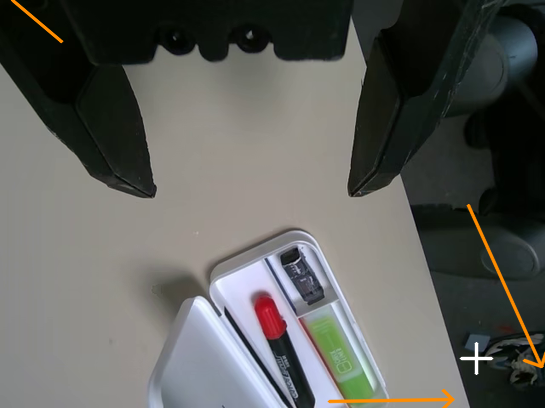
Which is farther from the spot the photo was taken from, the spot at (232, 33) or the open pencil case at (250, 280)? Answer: the open pencil case at (250, 280)
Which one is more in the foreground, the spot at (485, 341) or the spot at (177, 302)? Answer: the spot at (177, 302)
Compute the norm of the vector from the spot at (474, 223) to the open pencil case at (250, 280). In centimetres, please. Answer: roughly 33.0 cm
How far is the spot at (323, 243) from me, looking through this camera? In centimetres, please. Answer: roughly 25.0 cm
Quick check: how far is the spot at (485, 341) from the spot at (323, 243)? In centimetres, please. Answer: roughly 142.0 cm
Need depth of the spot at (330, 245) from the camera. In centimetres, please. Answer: roughly 25.1 cm
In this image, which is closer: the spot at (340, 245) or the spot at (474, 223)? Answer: the spot at (340, 245)
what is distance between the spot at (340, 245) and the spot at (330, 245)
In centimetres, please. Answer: roughly 0.7 cm
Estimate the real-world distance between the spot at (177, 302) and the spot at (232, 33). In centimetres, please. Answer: roughly 23.6 cm
